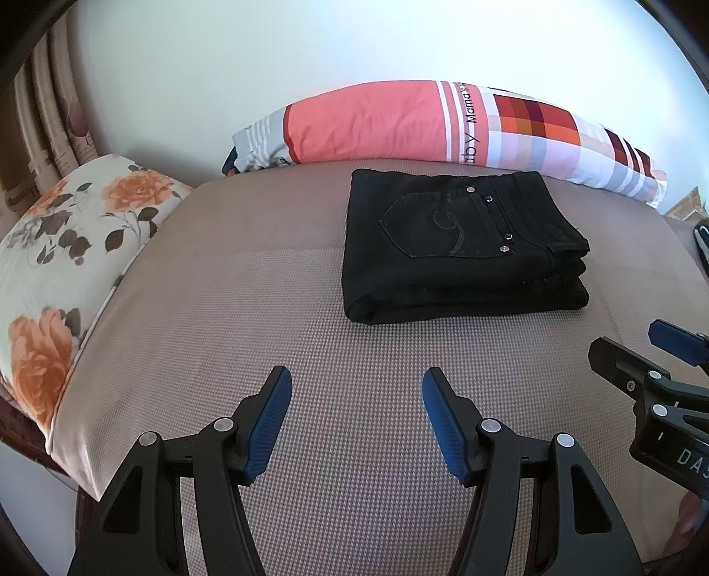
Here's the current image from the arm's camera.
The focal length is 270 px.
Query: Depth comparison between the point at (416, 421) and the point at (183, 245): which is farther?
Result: point at (183, 245)
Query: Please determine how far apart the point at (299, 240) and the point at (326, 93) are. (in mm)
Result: 341
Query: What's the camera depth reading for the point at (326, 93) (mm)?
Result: 418
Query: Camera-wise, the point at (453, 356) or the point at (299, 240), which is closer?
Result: point at (453, 356)
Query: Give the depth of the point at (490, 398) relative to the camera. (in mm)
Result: 180
